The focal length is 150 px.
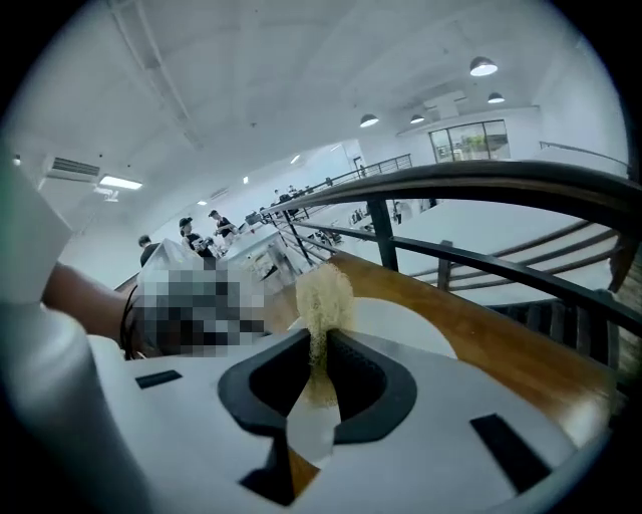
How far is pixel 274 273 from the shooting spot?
182.5 cm

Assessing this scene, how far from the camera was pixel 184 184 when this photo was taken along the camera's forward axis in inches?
132.86

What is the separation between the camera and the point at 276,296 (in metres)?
0.628

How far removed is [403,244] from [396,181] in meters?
0.219

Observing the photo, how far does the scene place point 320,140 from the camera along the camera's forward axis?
4.166 meters

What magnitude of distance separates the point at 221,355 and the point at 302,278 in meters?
0.075

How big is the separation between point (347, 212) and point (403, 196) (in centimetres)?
523.2

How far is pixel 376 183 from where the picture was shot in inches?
17.33

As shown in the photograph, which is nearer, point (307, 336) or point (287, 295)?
point (307, 336)

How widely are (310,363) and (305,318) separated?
0.114 ft

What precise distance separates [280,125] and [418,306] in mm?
4943

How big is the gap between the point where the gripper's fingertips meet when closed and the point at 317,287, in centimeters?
3.1

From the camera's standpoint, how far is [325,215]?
5.218 metres

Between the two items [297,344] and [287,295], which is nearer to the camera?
[297,344]

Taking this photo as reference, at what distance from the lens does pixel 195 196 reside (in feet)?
12.754

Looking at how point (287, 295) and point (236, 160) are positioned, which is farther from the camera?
point (236, 160)

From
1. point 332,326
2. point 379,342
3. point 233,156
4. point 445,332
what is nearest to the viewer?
point 379,342

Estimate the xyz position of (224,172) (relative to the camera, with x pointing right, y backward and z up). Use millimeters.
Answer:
(-2798, -3792, 2522)

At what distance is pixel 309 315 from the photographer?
0.104 meters

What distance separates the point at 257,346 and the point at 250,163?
17.119 ft

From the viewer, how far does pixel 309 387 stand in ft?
0.317

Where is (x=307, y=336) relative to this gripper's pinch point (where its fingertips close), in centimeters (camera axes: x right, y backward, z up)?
(0.0, 1.1, -0.2)

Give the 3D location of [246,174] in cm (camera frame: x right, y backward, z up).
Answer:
(-224.9, -420.4, 259.4)

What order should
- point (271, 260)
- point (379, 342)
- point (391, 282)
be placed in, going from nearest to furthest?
point (379, 342)
point (391, 282)
point (271, 260)

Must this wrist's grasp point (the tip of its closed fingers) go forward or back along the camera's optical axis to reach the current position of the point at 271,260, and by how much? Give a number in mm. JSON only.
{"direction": "forward", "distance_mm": 1794}

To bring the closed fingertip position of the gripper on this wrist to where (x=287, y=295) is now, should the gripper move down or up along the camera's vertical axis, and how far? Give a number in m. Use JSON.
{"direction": "down", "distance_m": 0.111}

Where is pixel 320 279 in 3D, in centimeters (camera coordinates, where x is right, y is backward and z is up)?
(0.2, -11.2, -1.8)
